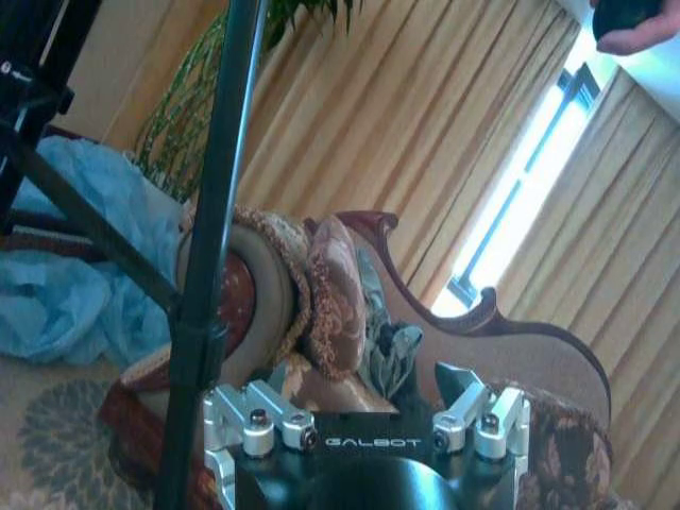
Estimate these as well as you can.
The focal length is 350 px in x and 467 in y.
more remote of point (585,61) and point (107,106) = Point (585,61)
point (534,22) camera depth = 2.24 metres
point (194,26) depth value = 2.16 metres
